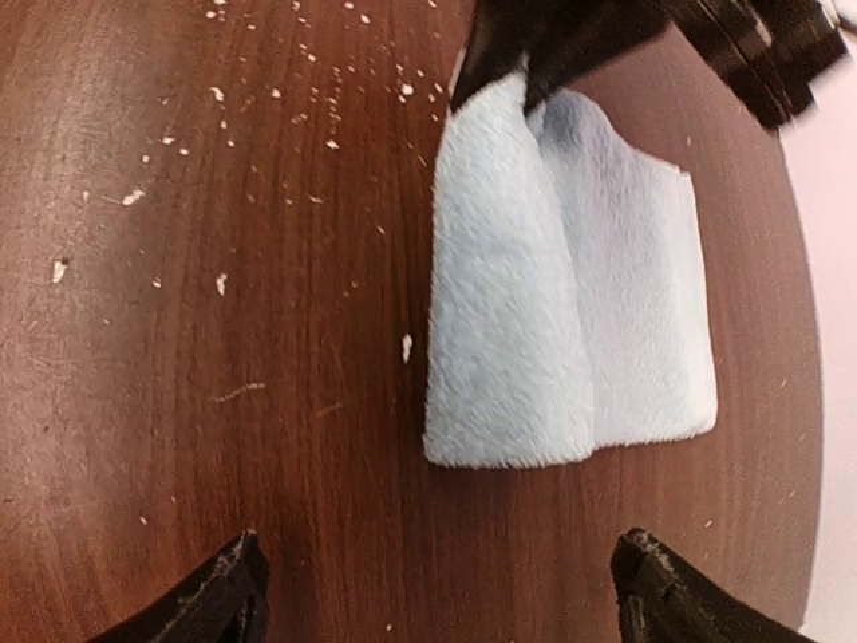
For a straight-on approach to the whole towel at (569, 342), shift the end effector 3.5 centimeters to the right and 3.2 centimeters up.
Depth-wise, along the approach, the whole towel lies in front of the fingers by 4.6 centimeters.
